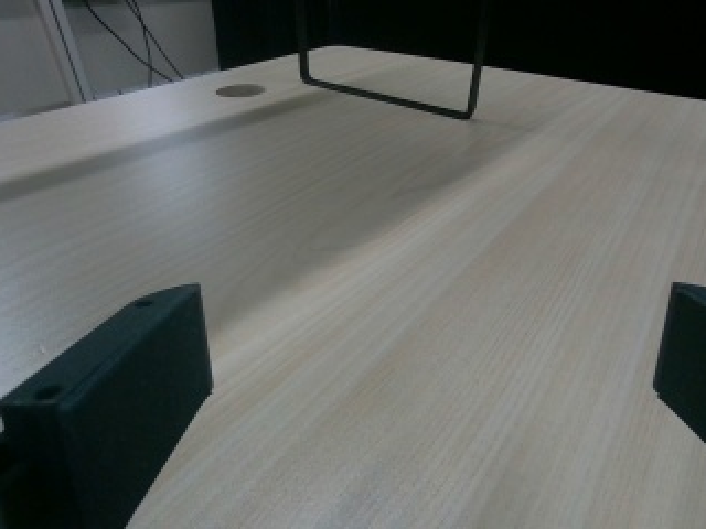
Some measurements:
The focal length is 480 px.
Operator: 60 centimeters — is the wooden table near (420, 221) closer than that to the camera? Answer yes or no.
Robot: Yes
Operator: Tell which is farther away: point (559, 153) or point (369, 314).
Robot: Point (559, 153) sits farther back.
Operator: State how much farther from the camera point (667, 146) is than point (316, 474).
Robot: It's 24.7 centimeters farther away.
